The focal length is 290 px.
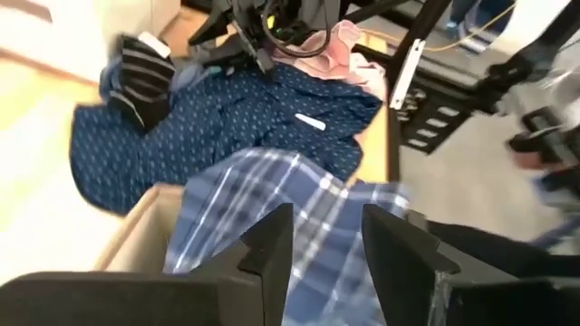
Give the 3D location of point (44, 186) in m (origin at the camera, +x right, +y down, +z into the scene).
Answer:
(-0.322, 0.027, 0.376)

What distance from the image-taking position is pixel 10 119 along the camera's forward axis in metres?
0.41

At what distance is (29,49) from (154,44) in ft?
0.58

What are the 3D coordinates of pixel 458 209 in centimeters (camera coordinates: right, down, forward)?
(101.6, 26.6, 179.0)

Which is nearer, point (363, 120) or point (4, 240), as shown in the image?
point (4, 240)

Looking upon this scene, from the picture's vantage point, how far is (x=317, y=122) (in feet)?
1.59

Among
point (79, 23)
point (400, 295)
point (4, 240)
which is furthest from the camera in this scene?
point (79, 23)

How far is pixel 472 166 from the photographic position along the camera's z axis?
2066 millimetres

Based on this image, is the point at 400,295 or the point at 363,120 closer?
the point at 400,295

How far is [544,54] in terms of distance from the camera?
623 millimetres

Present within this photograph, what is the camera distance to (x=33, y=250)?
1.095 ft

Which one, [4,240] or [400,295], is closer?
[400,295]

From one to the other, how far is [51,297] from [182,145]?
0.40 m

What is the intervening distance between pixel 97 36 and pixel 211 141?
0.21 m

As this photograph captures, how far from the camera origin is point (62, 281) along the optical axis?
35 mm

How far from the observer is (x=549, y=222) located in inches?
76.46

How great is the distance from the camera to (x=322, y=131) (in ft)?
1.58

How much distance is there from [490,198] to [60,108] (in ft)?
7.36

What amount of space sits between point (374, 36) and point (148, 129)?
67.9 cm

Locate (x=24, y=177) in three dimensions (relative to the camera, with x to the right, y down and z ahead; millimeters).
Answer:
(-347, 14, 376)

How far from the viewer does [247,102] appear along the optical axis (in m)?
0.46

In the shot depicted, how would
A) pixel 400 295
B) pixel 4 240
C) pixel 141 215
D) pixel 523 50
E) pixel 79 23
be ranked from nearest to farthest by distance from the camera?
pixel 400 295, pixel 141 215, pixel 4 240, pixel 79 23, pixel 523 50

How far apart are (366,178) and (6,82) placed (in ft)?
1.96
